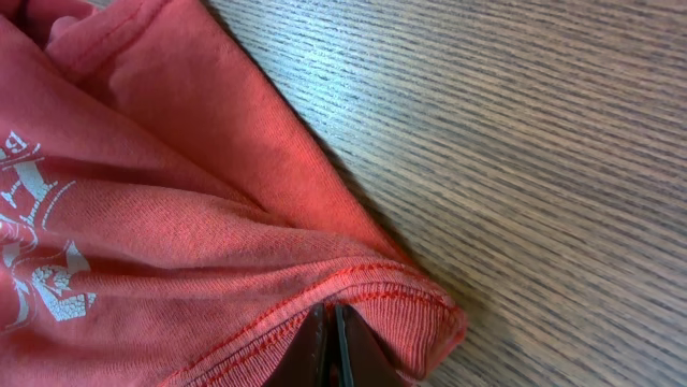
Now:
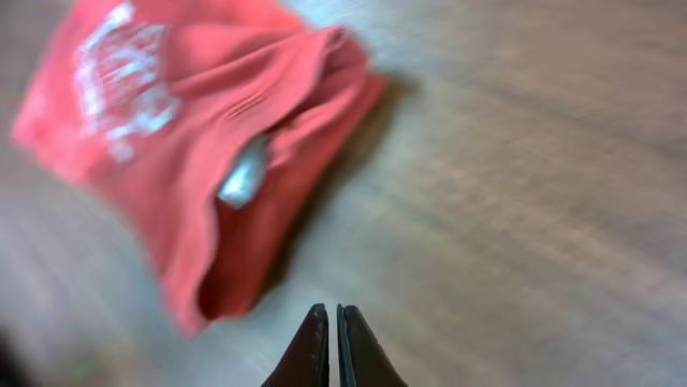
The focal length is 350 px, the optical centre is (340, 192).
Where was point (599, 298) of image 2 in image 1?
out of view
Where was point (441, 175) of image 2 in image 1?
hidden
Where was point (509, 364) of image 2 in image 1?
out of view
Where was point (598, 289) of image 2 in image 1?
out of view
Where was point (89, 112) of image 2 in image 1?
out of view
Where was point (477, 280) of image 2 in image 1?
out of view
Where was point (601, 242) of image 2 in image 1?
out of view
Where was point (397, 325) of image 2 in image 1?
out of view
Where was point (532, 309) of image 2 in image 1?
out of view
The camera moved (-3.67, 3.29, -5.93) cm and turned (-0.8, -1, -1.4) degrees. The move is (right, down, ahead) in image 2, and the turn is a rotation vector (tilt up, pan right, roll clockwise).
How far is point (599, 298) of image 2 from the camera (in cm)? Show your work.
In image 1: out of view, so can't triangulate
Depth by eye ≈ 14.2 cm
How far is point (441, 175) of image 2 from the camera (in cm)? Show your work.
In image 1: hidden, so can't triangulate
Depth by eye ≈ 17.0 cm
